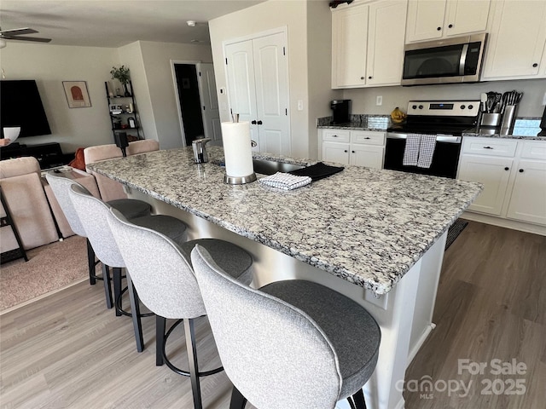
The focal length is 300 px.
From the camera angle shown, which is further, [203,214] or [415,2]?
[415,2]

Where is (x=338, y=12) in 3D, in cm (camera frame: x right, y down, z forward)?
(77, -228, 354)

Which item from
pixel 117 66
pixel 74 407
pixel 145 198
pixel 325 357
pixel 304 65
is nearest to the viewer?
pixel 325 357

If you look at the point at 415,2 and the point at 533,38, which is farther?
the point at 415,2

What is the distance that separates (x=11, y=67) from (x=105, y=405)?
5904 millimetres

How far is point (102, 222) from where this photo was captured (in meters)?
1.31

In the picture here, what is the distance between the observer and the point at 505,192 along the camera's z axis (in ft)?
9.21

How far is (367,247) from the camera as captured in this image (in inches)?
32.5

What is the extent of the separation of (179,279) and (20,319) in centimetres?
185

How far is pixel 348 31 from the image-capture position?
3547 millimetres

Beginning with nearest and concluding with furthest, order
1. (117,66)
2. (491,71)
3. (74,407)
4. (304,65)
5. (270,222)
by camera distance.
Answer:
1. (270,222)
2. (74,407)
3. (491,71)
4. (304,65)
5. (117,66)

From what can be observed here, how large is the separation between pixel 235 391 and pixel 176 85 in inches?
232

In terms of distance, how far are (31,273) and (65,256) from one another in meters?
0.28

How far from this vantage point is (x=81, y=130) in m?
5.74

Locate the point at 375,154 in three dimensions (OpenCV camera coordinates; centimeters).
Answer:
(121, -59, 350)

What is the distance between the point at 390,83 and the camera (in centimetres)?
345

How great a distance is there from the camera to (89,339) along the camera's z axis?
183 cm

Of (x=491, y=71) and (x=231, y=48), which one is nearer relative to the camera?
(x=491, y=71)

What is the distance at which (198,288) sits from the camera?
1.02 meters

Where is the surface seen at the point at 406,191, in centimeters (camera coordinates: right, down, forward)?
(56, -6, 126)

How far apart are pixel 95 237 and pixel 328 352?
1.31m

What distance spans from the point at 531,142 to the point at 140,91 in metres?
5.94

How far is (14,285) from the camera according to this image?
2389 millimetres
